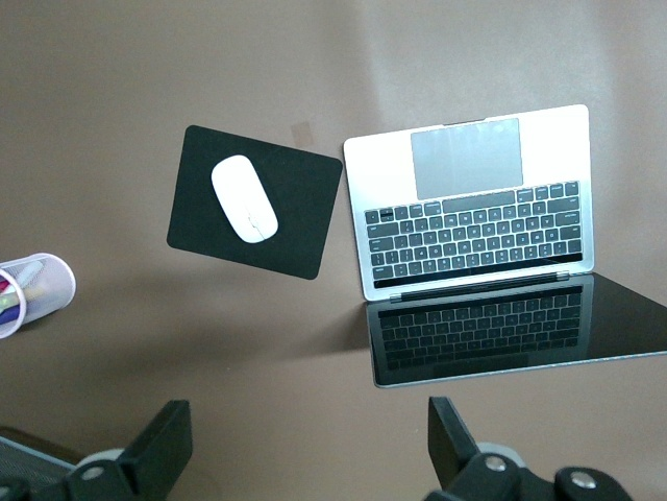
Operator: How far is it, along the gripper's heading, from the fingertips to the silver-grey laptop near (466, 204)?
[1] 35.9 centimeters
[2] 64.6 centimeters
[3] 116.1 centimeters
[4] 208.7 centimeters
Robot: 1
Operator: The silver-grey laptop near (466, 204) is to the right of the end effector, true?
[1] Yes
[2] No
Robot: 1
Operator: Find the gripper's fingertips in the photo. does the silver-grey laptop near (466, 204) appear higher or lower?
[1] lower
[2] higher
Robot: 2
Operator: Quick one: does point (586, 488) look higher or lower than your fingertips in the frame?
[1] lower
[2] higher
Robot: 1
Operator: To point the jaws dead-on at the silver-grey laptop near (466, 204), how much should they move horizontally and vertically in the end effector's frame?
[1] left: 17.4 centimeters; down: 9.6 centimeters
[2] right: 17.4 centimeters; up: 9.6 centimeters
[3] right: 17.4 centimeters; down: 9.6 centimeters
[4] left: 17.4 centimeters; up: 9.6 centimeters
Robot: 2
